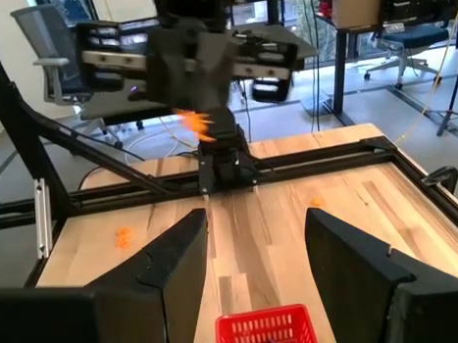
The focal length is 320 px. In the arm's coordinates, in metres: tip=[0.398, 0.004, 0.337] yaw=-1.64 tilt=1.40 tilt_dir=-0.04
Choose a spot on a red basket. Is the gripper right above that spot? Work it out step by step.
Red basket: at (279, 324)
Going straight down, the gripper lands: below the image
Offset right in the image ≈ 0.009 m
Offset up in the image ≈ 0.156 m
Image right, in the arm's axes = (cos(yaw), sin(yaw)) = (cos(-1.64), sin(-1.64)) = (-0.069, -0.998)
Image up, in the arm's axes = (-sin(yaw), cos(yaw)) = (0.998, -0.069)
Move = offset right * image right + offset up * image up = 0.009 * (-0.069, -0.998) + 0.156 * (0.998, -0.069) = (0.155, -0.020) m
New position = tip + move = (0.398, 0.004) + (0.155, -0.020) = (0.553, -0.016) m
Distance to move = sqrt(0.155^2 + (-0.020)^2) = 0.156 m
Lined up (within 0.02 m)? 0.156 >= 0.02, so no
